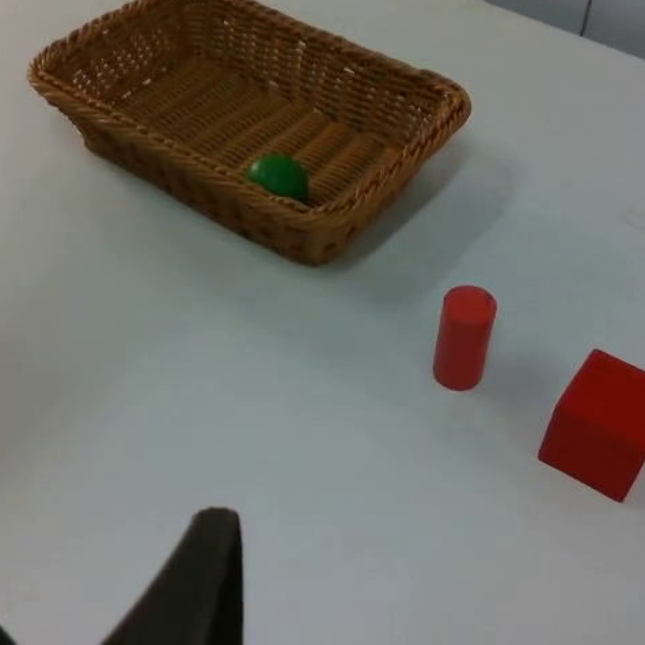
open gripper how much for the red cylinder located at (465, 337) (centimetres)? 2.7 cm.
